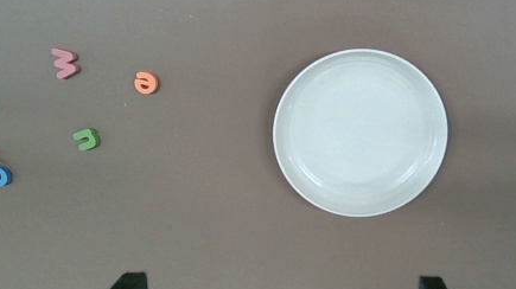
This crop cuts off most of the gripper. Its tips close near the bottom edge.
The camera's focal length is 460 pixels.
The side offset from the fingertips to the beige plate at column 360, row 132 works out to 2.5in to the right.
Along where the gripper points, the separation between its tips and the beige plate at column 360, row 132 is 15.0in.
